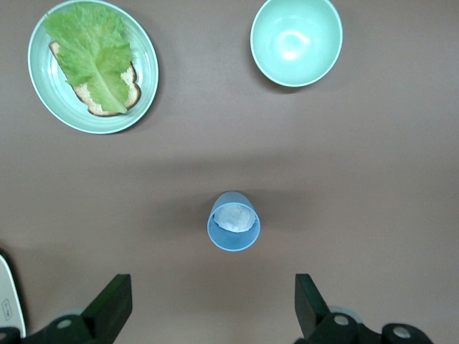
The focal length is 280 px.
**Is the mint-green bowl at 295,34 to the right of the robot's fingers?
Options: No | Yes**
Yes

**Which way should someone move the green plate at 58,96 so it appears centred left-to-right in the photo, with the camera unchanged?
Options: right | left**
right

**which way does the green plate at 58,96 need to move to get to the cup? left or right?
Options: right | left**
right

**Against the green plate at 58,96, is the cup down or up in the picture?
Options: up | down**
down

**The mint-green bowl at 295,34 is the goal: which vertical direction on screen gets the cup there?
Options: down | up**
up

